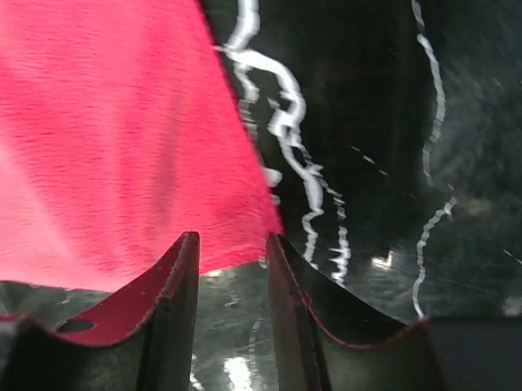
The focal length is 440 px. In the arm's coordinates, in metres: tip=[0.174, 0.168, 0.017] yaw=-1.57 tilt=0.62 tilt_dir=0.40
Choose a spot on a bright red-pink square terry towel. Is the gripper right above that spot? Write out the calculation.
Bright red-pink square terry towel: pixel (58, 131)
Where the gripper would land: (238, 236)
Gap right in the image ~ -0.061 m
Gap up in the image ~ 0.037 m
Image right, in the arm's axes = (cos(yaw), sin(yaw)) = (cos(-1.57), sin(-1.57)) = (0.001, -1.000)
Image up, in the arm's axes = (-sin(yaw), cos(yaw)) = (1.000, 0.001)
Move = gap right * image right + gap up * image up = -0.061 * (0.001, -1.000) + 0.037 * (1.000, 0.001) = (0.037, 0.061) m
Target = tip + move = (0.174, 0.168) + (0.037, 0.061) = (0.211, 0.229) m
Length of the move = sqrt(0.037**2 + 0.061**2) = 0.071 m
Lined up (within 0.02 m)? 0.071 >= 0.02, so no
